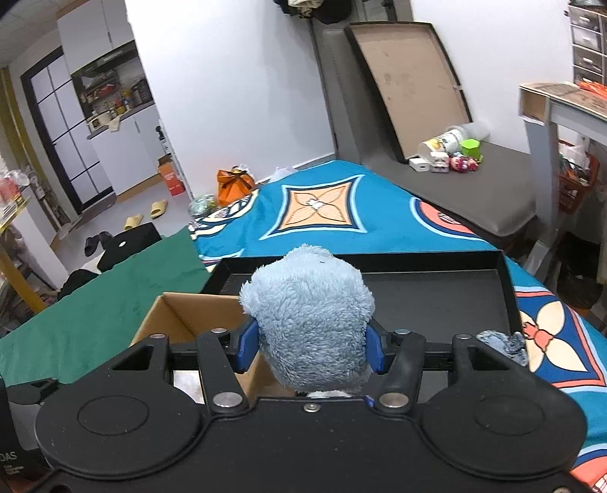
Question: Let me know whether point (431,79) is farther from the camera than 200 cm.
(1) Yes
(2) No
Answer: (2)

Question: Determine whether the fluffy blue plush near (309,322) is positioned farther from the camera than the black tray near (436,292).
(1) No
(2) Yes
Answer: (1)

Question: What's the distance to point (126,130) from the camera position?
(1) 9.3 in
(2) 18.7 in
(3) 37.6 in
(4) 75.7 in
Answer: (4)

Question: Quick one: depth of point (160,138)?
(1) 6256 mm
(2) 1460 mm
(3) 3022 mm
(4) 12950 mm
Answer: (2)

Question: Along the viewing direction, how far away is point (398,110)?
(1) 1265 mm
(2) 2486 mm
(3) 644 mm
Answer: (3)

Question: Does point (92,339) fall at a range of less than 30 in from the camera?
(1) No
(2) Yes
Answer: (2)

